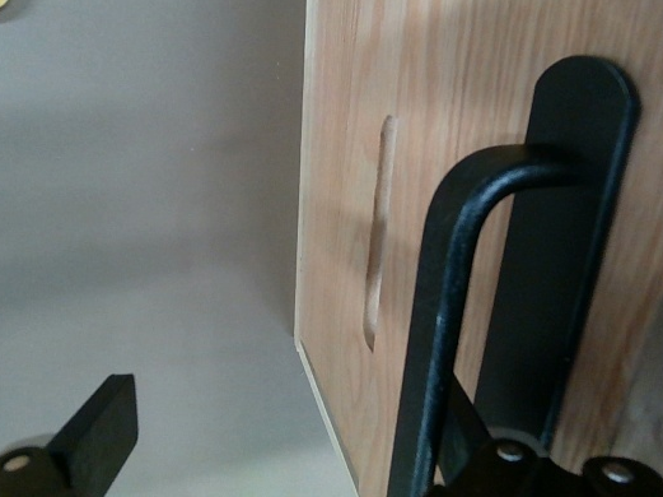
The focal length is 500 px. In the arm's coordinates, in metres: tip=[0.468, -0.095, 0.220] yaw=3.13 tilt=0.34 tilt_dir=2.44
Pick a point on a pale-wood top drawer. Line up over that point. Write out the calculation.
Pale-wood top drawer: at (462, 38)
Going straight down, the gripper lands at: (217, 164)
Gap right in the image ~ 0.072 m
Gap up in the image ~ 0.098 m
Image right, in the arm's axes = (cos(yaw), sin(yaw)) = (cos(3.13), sin(3.13)) = (-1.000, 0.012)
Image up, in the arm's axes = (-sin(yaw), cos(yaw)) = (-0.012, -1.000)
Move = gap right * image right + gap up * image up = 0.072 * (-1.000, 0.012) + 0.098 * (-0.012, -1.000) = (-0.073, -0.097) m
Target = tip + move = (0.468, -0.095) + (-0.073, -0.097) = (0.395, -0.192) m
Length of the move = sqrt((-0.073)**2 + (-0.097)**2) = 0.121 m
Lined up before the move (within 0.02 m)? 0.121 >= 0.02, so no
